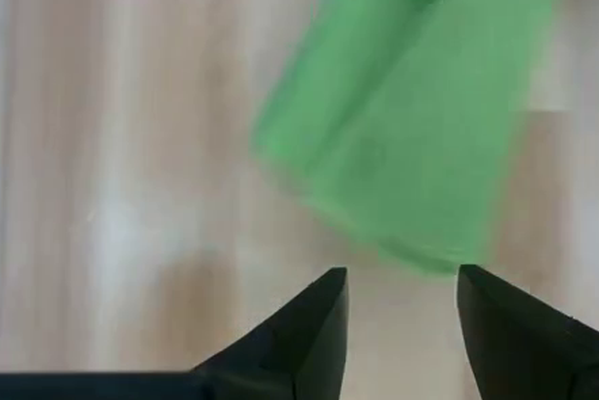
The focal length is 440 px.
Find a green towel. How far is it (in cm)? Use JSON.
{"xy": [396, 110], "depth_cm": 16.8}
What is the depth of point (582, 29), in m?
0.185
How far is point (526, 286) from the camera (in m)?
0.175
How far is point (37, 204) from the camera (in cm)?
14.5
